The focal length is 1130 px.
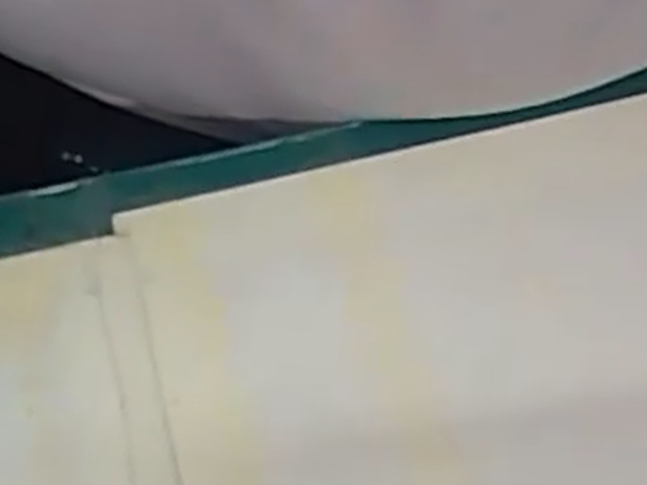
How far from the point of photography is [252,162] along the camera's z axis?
320 mm

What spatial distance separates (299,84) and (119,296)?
7.5 cm

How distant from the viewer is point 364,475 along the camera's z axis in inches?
11.05

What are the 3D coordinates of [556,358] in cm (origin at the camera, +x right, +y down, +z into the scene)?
(6.0, 3.0, 30.2)

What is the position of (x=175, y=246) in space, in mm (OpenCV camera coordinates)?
(-40, 1, 306)

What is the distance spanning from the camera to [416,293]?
12.00 inches

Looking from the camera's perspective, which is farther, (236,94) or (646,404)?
(236,94)

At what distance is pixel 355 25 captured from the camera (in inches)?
10.71

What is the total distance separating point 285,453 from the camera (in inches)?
11.12

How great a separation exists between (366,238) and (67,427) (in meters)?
0.094

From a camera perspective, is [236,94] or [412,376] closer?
[412,376]

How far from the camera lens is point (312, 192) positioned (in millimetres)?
315

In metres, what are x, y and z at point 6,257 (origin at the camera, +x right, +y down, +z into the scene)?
(-0.085, 0.004, 0.296)

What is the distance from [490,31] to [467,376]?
3.41 inches

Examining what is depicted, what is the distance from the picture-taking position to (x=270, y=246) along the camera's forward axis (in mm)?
309

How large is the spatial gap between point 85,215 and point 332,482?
99 mm

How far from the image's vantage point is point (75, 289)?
29.7 centimetres

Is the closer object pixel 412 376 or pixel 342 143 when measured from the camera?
pixel 412 376

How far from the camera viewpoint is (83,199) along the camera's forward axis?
31.0 cm

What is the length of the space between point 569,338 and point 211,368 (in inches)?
3.70

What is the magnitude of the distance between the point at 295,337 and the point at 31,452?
0.074 m
